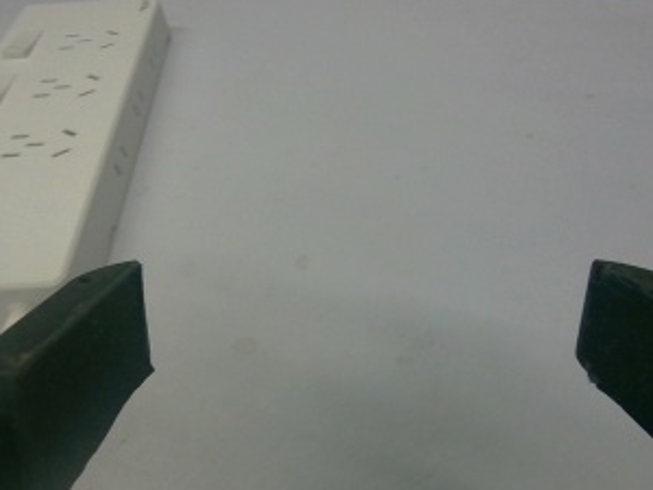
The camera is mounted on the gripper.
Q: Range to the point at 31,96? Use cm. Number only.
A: 23.5
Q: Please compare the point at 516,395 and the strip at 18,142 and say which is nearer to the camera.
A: point at 516,395
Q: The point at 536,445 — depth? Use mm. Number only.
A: 155
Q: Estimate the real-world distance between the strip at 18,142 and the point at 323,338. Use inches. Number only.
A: 6.6
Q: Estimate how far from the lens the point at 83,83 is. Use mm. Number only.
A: 240
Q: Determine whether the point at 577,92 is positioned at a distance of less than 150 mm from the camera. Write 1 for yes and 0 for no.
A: 0
